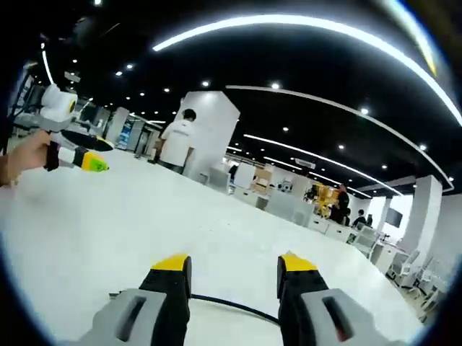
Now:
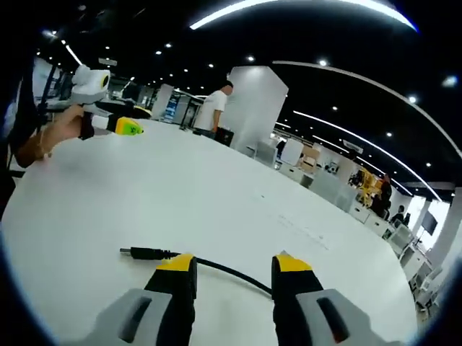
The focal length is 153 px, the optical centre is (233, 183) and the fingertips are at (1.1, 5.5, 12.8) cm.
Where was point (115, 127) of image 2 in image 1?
[81, 162]
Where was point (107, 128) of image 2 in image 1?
[73, 162]
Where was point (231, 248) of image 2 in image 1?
[203, 278]
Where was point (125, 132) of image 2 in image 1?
[91, 169]
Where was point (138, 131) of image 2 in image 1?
[104, 168]
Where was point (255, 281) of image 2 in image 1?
[235, 304]
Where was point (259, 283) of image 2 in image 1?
[241, 305]
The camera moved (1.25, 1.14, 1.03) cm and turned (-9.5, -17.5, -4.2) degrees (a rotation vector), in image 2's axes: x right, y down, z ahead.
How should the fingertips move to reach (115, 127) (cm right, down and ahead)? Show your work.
In image 1: (81, 162)
Lens distortion: too large to triangulate
Estimated depth: about 18.1 cm
Right of the camera: about -19.3 cm
Down from the camera: about -9.2 cm
Offset = (right, down, depth) - fingertips = (-19.3, -9.2, 18.1) - (1.1, 5.5, 12.8) = (-20.4, -14.7, 5.3) cm
Would closing now pinch that exact spot? no
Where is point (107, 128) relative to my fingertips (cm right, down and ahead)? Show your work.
In image 1: (73, 162)
Lens distortion: too large to triangulate
Estimated depth: about 17.5 cm
Right of the camera: about -20.6 cm
Down from the camera: about -9.0 cm
Offset = (right, down, depth) - fingertips = (-20.6, -9.0, 17.5) - (1.1, 5.5, 12.8) = (-21.7, -14.5, 4.7) cm
Would closing now pinch that exact spot? no
